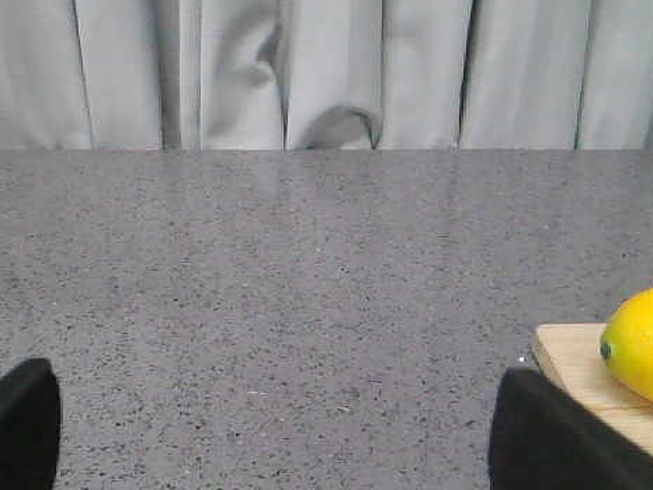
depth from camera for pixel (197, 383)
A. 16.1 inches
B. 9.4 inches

A

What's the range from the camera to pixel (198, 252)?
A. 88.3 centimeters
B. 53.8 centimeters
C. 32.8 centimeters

B

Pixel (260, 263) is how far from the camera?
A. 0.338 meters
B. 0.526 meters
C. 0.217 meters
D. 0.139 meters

B

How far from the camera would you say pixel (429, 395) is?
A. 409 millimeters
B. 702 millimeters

A

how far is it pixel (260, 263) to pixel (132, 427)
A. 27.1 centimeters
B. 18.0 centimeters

B

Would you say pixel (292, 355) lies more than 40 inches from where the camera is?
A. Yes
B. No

B

